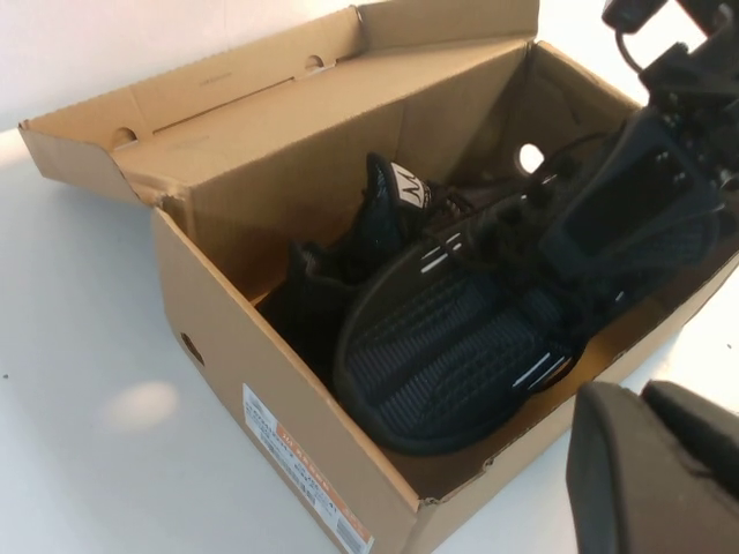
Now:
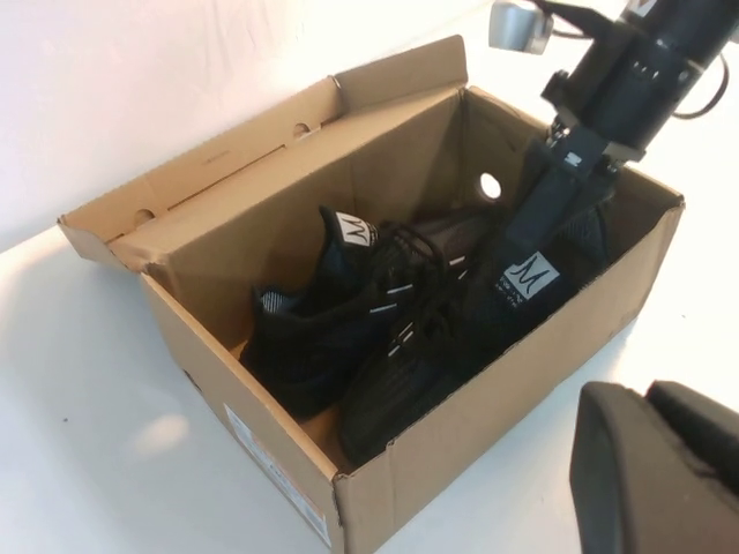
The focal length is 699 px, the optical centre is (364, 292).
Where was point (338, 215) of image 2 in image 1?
[394, 166]
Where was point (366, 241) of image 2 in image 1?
[420, 202]
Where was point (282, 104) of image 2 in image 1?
[297, 29]
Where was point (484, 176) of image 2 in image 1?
[526, 147]
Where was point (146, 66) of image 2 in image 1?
out of view
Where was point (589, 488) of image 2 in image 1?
on the gripper
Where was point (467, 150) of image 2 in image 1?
[516, 115]
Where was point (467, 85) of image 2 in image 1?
[535, 39]
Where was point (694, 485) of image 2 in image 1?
on the gripper
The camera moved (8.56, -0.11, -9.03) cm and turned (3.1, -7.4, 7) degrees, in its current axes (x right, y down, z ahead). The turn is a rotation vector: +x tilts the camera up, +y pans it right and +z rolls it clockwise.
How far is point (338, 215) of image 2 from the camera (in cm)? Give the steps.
Match in image 1: (394, 166)
Lens distortion: small
Corrected for the turn = (394, 166) rotated by (-3.1, 7.4, -7) degrees = (471, 195)
Disparity in x = 471 - 338 = 133 px
Pixels from centre = 471 - 364 = 107 px
Depth = (focal length · move right - pixels from centre · move ahead) / disparity = (699 · 8.56 - 107 · (-9.03)) / 133 = (5983.44 - (-966.21)) / 133 = 6949.65 / 133 = 52.3 cm
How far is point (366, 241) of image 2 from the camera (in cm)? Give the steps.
Match in image 1: (420, 202)
Lens distortion: small
Corrected for the turn = (420, 202) rotated by (-3.1, 7.4, -7) degrees = (502, 227)
Disparity in x = 502 - 366 = 136 px
Pixels from centre = 502 - 364 = 138 px
Depth = (focal length · move right - pixels from centre · move ahead) / disparity = (699 · 8.56 - 138 · (-9.03)) / 136 = (5983.44 - (-1246.14)) / 136 = 7229.58 / 136 = 53.2 cm
